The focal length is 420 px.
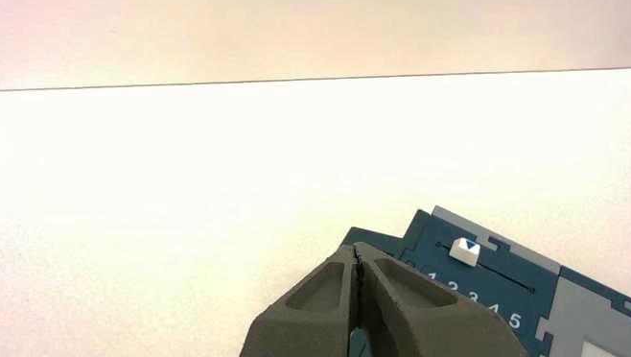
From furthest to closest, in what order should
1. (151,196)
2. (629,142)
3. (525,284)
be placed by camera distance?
(629,142)
(151,196)
(525,284)

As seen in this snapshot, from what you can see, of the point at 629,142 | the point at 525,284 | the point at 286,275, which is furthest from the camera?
the point at 629,142

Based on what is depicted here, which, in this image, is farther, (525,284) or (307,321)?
(525,284)

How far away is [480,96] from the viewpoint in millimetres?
530

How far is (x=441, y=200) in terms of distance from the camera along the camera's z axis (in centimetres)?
43.0

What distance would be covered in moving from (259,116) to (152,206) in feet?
0.523

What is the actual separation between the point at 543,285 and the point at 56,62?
20.99 inches

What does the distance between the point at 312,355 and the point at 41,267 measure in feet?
1.262

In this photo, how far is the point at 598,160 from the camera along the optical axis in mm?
473

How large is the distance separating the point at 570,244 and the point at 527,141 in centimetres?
13.7

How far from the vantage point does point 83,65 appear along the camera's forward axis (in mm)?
484

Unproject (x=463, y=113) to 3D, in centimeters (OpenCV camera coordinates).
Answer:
(18.3, -8.0, 51.0)

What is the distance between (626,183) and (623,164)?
0.096ft

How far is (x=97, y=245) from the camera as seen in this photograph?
38.3cm

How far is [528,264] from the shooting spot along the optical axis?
0.293m

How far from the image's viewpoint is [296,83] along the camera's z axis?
528 mm

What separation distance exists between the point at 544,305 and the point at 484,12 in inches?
13.98

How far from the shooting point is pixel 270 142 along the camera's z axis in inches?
18.39

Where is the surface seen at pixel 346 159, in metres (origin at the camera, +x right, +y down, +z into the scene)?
(0.035, -0.020, 0.457)

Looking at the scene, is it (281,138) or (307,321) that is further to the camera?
(281,138)

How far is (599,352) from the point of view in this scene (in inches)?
10.11

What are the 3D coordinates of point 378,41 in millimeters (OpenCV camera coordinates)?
(76, -164, 501)

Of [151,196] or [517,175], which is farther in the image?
[517,175]
